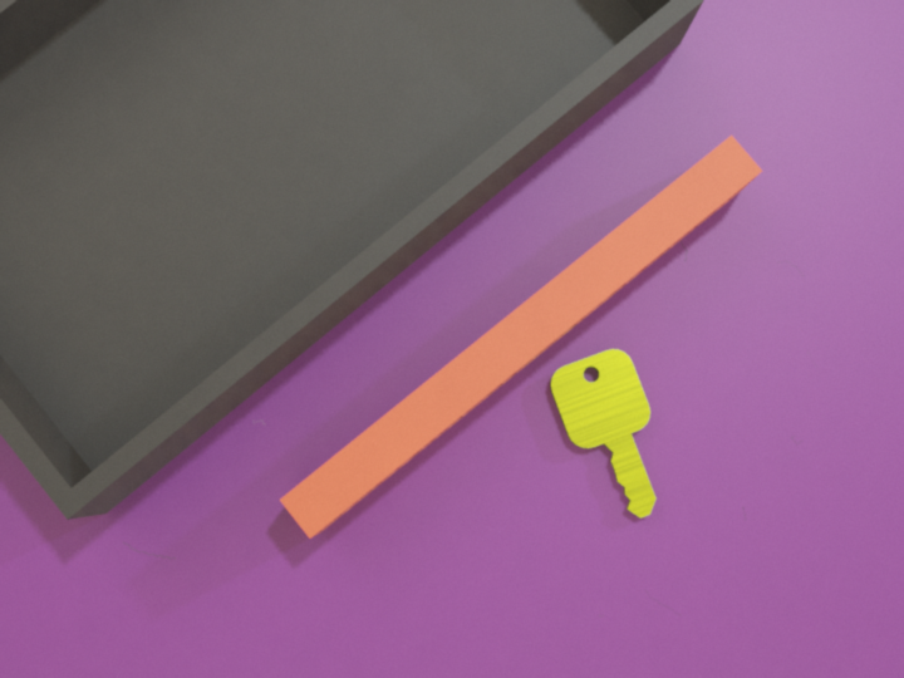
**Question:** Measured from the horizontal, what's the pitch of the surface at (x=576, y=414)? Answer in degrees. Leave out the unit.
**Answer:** 0

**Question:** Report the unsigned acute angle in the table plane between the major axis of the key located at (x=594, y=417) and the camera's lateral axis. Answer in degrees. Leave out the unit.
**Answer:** 70

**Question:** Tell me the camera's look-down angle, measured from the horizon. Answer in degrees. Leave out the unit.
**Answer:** 84

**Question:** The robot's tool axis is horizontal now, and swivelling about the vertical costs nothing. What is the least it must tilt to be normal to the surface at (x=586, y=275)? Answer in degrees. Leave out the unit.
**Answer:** 90

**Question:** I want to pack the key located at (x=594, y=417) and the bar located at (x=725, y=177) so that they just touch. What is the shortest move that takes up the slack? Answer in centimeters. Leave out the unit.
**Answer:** 0.6

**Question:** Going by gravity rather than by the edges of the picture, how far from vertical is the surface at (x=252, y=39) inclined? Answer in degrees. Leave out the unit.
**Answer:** 90

